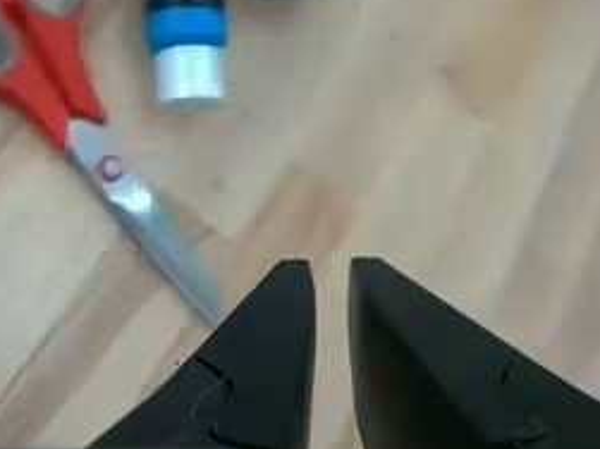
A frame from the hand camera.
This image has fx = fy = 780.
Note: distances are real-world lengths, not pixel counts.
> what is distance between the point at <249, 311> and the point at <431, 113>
31.5 cm.
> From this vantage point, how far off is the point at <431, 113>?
38.8 cm.
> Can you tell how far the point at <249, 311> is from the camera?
8.8 cm.
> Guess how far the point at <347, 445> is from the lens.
34.0 cm.
